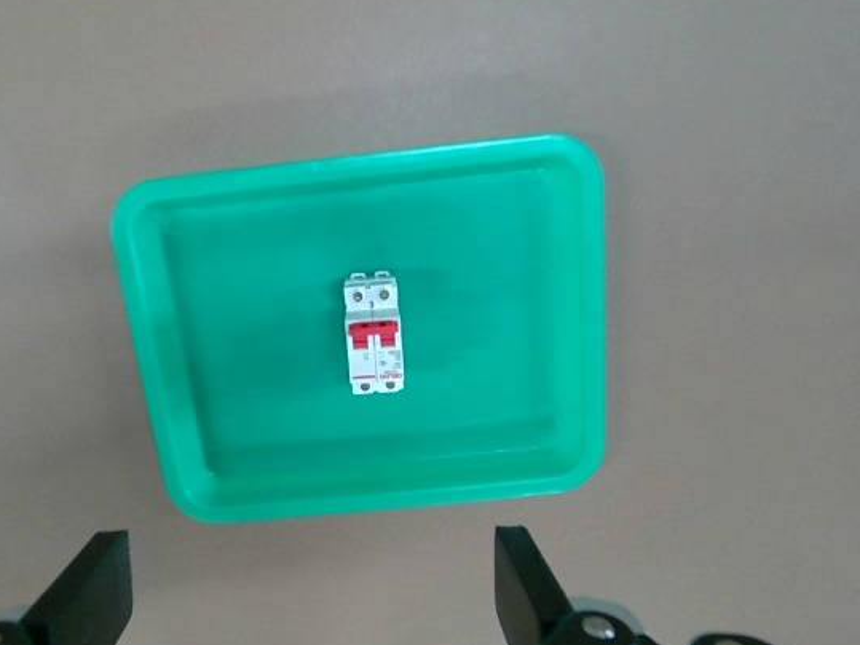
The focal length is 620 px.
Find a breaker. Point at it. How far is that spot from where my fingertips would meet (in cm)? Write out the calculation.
Where the fingertips would meet: at (312, 538), depth ≈ 16.4 cm
Breaker: at (372, 296), depth ≈ 41.6 cm
Forward = object depth - fingertip depth = 41.6 - 16.4 = 25.2 cm
Right of the fingertips ≈ 2.4 cm
Down from the fingertips ≈ -7.2 cm
Straight-line distance = √(forward² + right² + down²) = √(25.2² + 2.4² + (-7.2)²) = 26.3 cm
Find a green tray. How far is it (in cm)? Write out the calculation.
Pixel: (238, 259)
Edges: (139, 360), (603, 307)
Apparent size = √((603 - 139)² + (360 - 307)²) = 467 px
Actual size ≈ 33.4 cm
Distance = focal length × actual size / apparent size = 620 × 33.4 / 467 = 44.3 cm
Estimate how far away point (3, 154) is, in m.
0.43
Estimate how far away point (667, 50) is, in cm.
40.7
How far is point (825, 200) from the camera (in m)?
0.43
